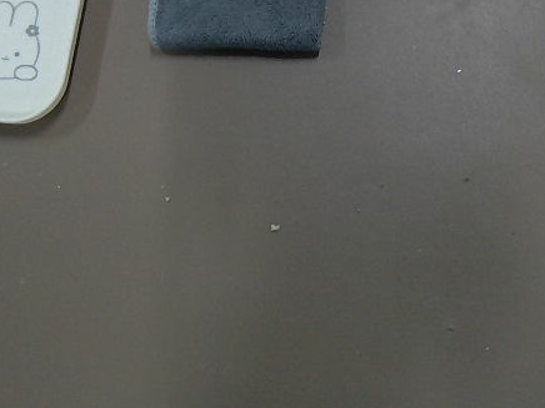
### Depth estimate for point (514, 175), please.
357 mm

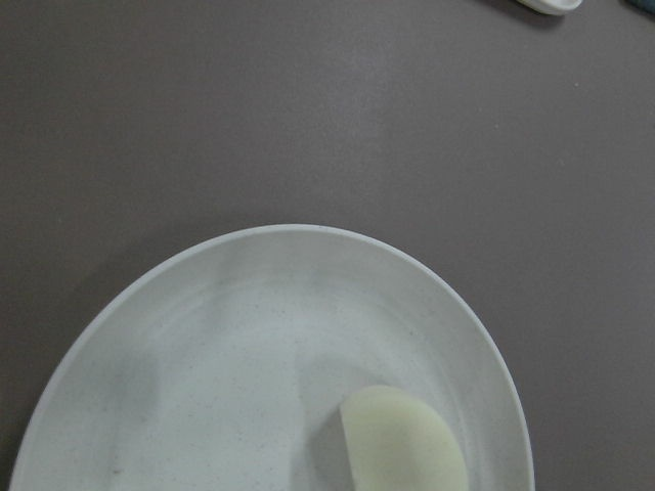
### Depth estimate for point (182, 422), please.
178 mm

